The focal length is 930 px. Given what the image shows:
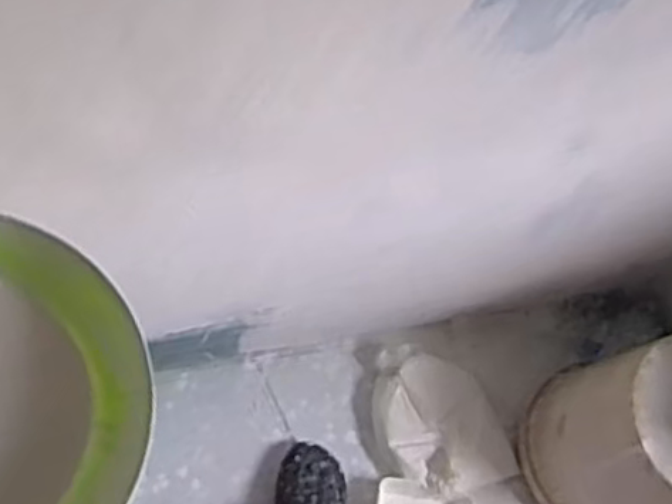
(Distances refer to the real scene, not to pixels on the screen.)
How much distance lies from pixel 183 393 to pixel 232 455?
137 mm

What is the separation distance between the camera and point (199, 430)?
1.64 m

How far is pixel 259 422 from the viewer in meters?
1.68

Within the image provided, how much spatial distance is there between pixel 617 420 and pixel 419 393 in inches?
13.48

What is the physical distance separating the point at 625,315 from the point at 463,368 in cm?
45.5

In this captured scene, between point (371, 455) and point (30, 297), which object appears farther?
point (371, 455)

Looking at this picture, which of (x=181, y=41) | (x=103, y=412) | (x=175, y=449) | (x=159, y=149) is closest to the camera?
(x=103, y=412)

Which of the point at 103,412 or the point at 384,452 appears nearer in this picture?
the point at 103,412

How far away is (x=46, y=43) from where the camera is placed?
604 mm

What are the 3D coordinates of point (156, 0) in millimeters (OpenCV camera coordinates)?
(-112, -157, 575)

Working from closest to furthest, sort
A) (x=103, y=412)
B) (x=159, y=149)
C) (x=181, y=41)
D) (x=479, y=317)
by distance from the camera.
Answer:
(x=103, y=412)
(x=181, y=41)
(x=159, y=149)
(x=479, y=317)

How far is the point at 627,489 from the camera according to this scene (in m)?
1.65

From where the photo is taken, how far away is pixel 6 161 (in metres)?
0.73

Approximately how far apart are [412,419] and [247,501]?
324 mm

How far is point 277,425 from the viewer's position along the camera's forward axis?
5.548 feet

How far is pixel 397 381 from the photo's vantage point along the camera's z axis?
5.653 feet

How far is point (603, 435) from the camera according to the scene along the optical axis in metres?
1.63

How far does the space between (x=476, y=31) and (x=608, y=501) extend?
1.21m

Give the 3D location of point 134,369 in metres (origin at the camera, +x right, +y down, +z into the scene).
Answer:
(-0.108, 0.063, 0.503)

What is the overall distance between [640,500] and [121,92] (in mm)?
1304

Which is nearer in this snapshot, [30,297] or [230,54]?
[30,297]

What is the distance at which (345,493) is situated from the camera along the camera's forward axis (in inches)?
64.46

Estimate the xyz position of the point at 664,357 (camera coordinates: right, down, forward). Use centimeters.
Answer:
(52.5, 16.7, 151.8)
